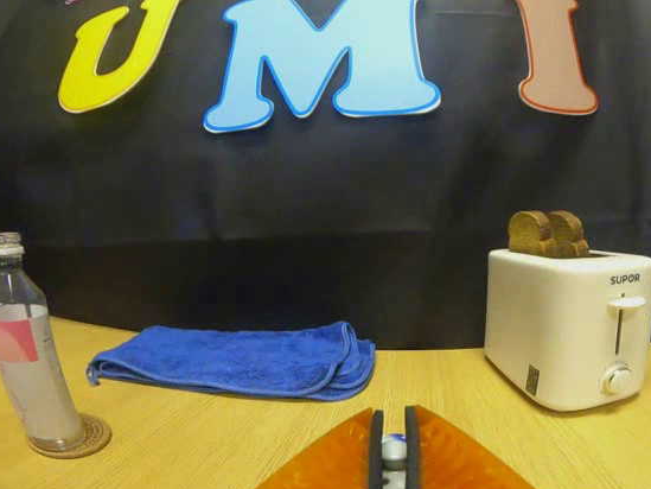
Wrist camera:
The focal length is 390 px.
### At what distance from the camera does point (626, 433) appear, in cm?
The depth is 20.6 cm.

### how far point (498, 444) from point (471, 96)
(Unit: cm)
They're about 48.7 cm apart.

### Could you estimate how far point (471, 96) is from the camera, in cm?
The depth is 47.0 cm.

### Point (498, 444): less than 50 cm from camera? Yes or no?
yes

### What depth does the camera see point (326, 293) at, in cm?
That's 52.2 cm.

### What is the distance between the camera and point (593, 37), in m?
That's 0.441 m.

